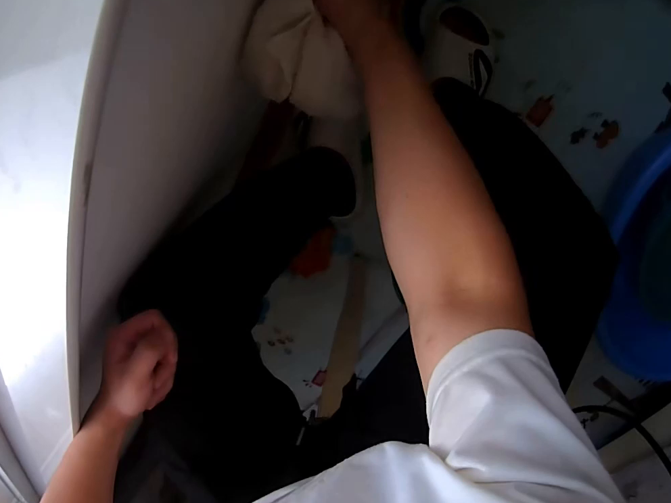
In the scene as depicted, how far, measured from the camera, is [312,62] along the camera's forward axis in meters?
0.34

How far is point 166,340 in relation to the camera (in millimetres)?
318

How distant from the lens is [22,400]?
43.1 centimetres

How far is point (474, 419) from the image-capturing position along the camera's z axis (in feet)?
0.62

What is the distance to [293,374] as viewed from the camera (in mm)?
1067

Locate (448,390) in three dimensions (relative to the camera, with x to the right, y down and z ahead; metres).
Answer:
(0.064, 0.075, 0.214)

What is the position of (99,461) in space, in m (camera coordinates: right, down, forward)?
(-0.207, 0.186, 0.291)

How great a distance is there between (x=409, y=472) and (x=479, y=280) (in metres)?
0.12

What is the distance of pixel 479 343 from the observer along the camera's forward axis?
0.22 meters

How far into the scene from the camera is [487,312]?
9.42 inches

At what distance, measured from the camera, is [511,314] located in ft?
0.78

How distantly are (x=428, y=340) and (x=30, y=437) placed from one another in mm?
645

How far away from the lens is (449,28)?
572 millimetres

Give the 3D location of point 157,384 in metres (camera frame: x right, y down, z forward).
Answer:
(-0.154, 0.115, 0.324)
